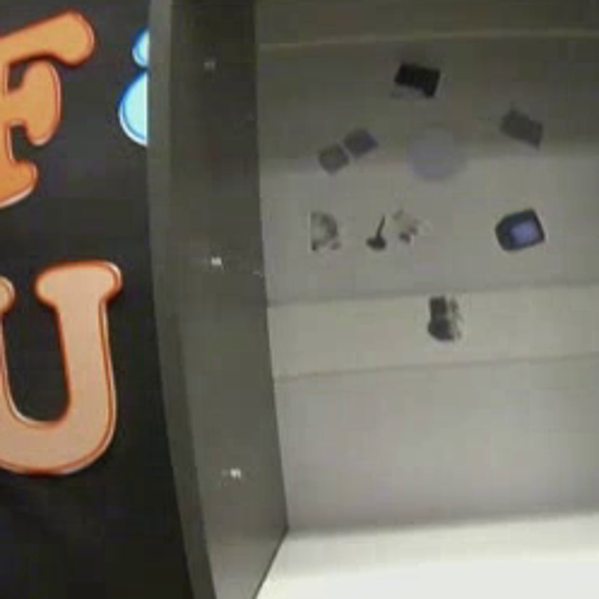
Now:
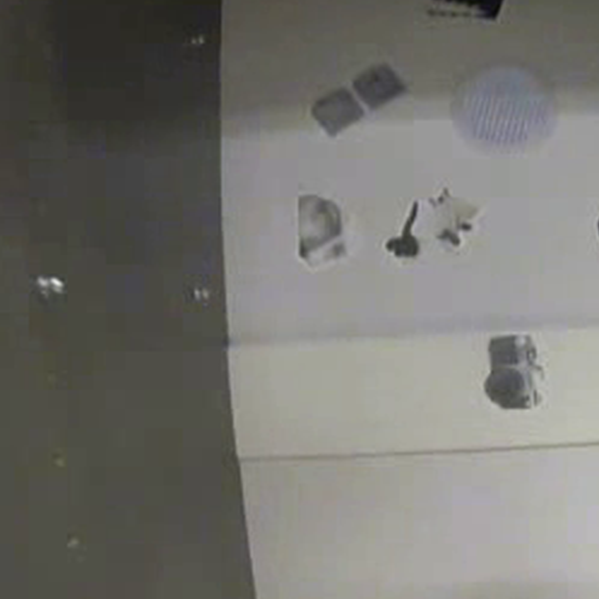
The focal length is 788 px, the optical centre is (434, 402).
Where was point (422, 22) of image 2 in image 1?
[386, 100]
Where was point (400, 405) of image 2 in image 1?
[375, 341]
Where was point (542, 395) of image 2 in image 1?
[463, 333]
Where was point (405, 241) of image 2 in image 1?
[377, 240]
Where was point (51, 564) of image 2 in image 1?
[219, 401]
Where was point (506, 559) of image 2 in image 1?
[444, 439]
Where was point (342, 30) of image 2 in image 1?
[336, 104]
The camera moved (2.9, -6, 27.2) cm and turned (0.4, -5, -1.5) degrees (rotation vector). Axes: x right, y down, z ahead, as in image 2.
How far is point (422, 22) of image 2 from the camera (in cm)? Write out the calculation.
Match in image 1: (386, 100)
Lens distortion: too large to triangulate
Depth ≈ 42.7 cm
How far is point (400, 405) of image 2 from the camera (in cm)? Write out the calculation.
Match in image 1: (375, 341)
Lens distortion: too large to triangulate
Depth ≈ 44.5 cm
